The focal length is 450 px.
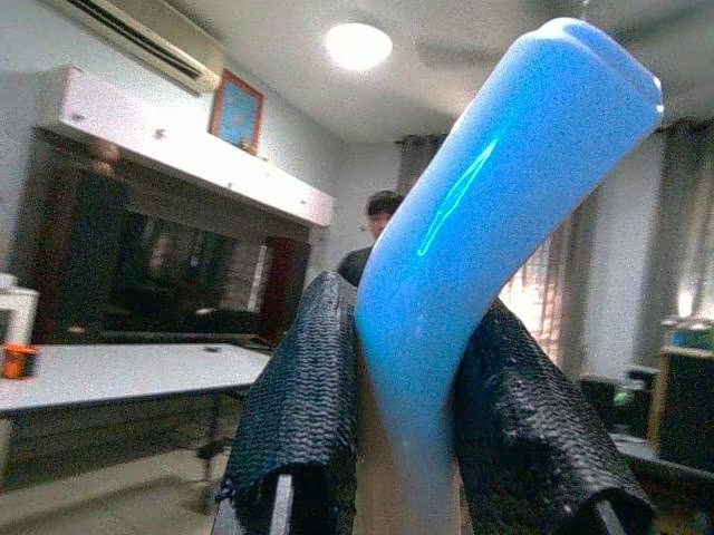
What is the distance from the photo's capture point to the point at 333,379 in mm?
64

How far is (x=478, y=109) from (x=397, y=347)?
41 mm

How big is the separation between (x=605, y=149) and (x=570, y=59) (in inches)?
0.58

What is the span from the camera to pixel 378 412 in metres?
0.077

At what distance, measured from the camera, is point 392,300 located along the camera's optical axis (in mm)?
73

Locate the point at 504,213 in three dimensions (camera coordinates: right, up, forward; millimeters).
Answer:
(23, 7, 68)

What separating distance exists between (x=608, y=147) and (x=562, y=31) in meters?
0.019

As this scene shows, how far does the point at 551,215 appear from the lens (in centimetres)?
7.1

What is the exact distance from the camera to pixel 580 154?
2.69 inches

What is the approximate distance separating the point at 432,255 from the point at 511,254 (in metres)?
0.013

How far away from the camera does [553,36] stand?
0.223 ft

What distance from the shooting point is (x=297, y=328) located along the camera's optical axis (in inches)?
3.22

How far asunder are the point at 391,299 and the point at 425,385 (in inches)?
0.59

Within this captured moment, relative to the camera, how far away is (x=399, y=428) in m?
0.076

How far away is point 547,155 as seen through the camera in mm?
67

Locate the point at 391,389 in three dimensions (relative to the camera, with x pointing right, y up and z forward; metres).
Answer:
(0.006, -0.021, 0.074)

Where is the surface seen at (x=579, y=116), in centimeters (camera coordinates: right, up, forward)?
(3.3, 2.1, 6.6)
